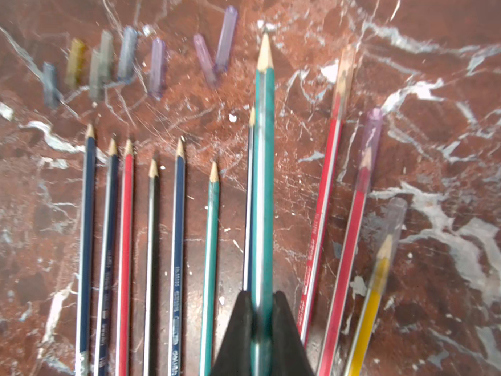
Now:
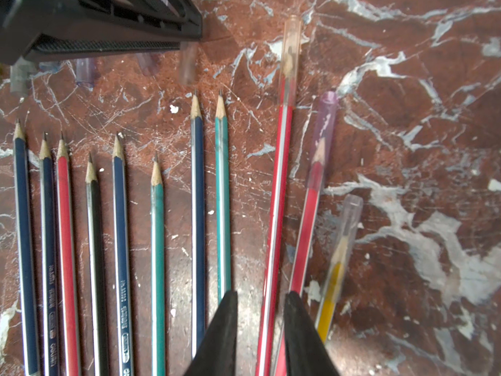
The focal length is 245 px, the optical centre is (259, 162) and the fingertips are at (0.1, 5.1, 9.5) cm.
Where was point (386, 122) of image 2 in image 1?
[426, 137]
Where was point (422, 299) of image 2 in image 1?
[463, 298]
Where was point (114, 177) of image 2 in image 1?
[176, 173]
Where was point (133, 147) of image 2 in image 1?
[193, 149]
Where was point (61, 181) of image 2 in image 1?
[126, 175]
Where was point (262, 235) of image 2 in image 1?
[310, 232]
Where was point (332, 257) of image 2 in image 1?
[377, 255]
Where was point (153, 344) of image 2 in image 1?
[202, 329]
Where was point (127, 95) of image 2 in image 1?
[191, 105]
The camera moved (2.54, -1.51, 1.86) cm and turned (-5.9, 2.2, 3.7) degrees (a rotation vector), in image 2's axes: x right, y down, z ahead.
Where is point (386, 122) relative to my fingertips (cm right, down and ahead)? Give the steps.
Match in image 1: (426, 137)
Lens distortion: small
Corrected for the turn = (426, 137) rotated by (5.9, -2.2, -3.7) degrees = (413, 102)
Shift in x = 413 − 386 = 27 px
Pixels from centre = 413 − 259 = 154 px
Depth = (focal length × move right − pixels from centre × move ahead) ÷ shift = (245 × 2.54 − 154 × 1.86) ÷ 27 = (622.3 − 286.44) ÷ 27 = 335.86 ÷ 27 = 12.4 cm
Right of the camera = (x − centre x) × depth ÷ focal length = (386 − 259) × 12.4 ÷ 245 = 6.4 cm
Down from the camera = (y − centre y) × depth ÷ focal length = (122 − 162) × 12.4 ÷ 245 = -2.0 cm
Offset = (right, down, depth) − fingertips = (6.4, -2.0, 12.4) − (0.1, 5.1, 9.5) = (6.3, -7.1, 2.9) cm
Between the fingers? no
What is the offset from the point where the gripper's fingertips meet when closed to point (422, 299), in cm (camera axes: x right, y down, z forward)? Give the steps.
Match in image 1: (463, 298)
Lens distortion: small
Corrected for the turn = (463, 298) rotated by (5.9, -2.2, -3.7) degrees = (446, 251)
Shift in y = 251 − 299 = -48 px
Pixels from centre = 251 − 162 = 89 px
Depth = (focal length × move down − pixels from centre × move ahead) ÷ shift = (245 × (-1.51) − 89 × 1.86) ÷ (-48) = (-369.95 − 165.54) ÷ (-48) = -535.49 ÷ (-48) = 11.2 cm
Right of the camera ≈ 7.5 cm
Down from the camera ≈ 5.9 cm
Offset = (right, down, depth) − fingertips = (7.5, 5.9, 11.2) − (0.1, 5.1, 9.5) = (7.4, 0.8, 1.7) cm
Between the fingers? no
